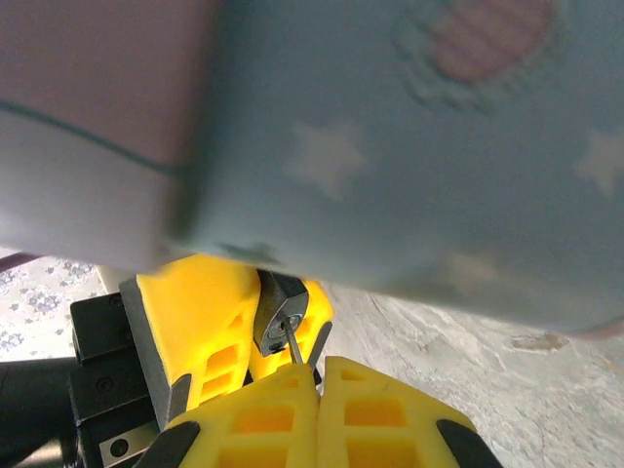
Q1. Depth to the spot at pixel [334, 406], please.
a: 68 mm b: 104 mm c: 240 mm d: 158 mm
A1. a

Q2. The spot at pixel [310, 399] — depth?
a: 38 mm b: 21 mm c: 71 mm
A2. c

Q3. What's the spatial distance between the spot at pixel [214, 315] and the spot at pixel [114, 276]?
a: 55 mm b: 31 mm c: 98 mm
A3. c

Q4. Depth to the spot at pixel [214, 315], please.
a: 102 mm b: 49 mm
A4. a

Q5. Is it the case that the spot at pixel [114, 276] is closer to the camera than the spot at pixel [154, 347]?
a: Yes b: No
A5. b

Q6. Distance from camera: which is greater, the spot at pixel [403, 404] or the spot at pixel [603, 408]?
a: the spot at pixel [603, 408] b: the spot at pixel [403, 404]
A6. a

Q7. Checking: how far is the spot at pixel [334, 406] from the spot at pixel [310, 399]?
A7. 5 mm

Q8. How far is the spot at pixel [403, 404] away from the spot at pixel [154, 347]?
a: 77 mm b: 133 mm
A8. a

